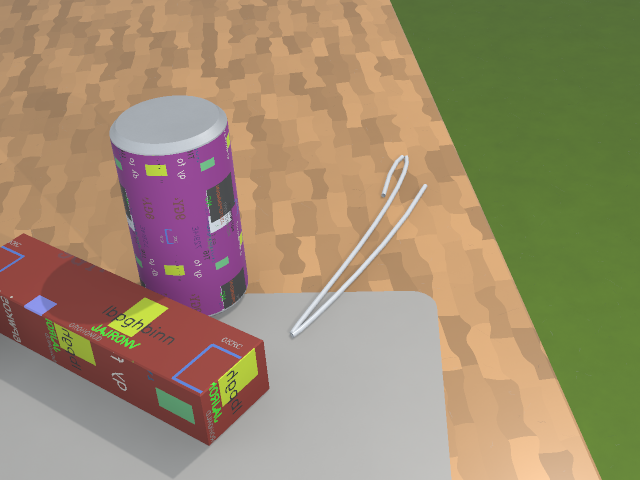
**Could you estimate how far the box at pixel (130, 339) is from the camera?
a: 0.51 m b: 0.24 m**
a

**Is the can at pixel (182, 201) at less than 1 m from the camera?
a: No b: Yes**
b

**Pixel (21, 240) is how far from the camera?
a: 0.41 m b: 0.59 m c: 0.29 m**
b

